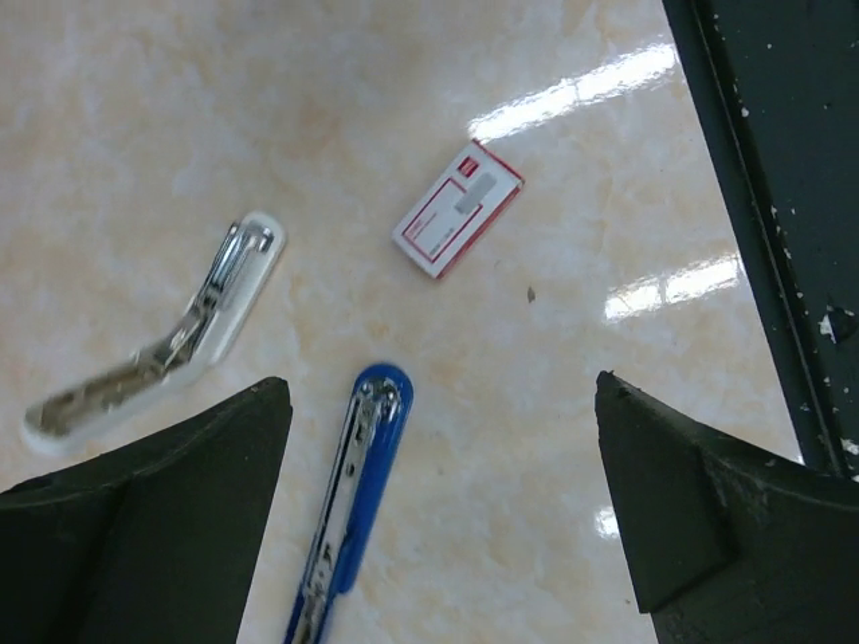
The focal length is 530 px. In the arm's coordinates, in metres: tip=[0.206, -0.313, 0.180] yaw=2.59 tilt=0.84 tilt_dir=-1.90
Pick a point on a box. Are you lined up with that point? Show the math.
Box: at (478, 184)
Spot straight below the gripper: (511, 339)
Gap right in the image ≈ -0.016 m
Gap up in the image ≈ 0.087 m
Image right, in the arm's axes = (cos(yaw), sin(yaw)) = (cos(2.59), sin(2.59)) = (-0.852, 0.524)
Image up, in the arm's axes = (-sin(yaw), cos(yaw)) = (-0.524, -0.852)
Move = gap right × image right + gap up × image up = -0.016 × (-0.852, 0.524) + 0.087 × (-0.524, -0.852) = (-0.032, -0.083) m
Target = tip + move = (0.206, -0.313) + (-0.032, -0.083) = (0.174, -0.396) m
Length of the move = √((-0.032)² + (-0.083)²) = 0.089 m
Lined up (within 0.02 m)? 0.089 ≥ 0.02, so no
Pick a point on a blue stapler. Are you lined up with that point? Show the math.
Blue stapler: at (380, 403)
Spot straight below the gripper: (511, 339)
Gap right in the image ≈ -0.072 m
Gap up in the image ≈ -0.036 m
Image right, in the arm's axes = (cos(yaw), sin(yaw)) = (cos(2.59), sin(2.59)) = (-0.852, 0.524)
Image up, in the arm's axes = (-sin(yaw), cos(yaw)) = (-0.524, -0.852)
Move = gap right × image right + gap up × image up = -0.072 × (-0.852, 0.524) + (-0.036) × (-0.524, -0.852) = (0.080, -0.007) m
Target = tip + move = (0.206, -0.313) + (0.080, -0.007) = (0.286, -0.320) m
Length of the move = √(0.080² + (-0.007)²) = 0.080 m
Lined up (within 0.02 m)? 0.080 ≥ 0.02, so no
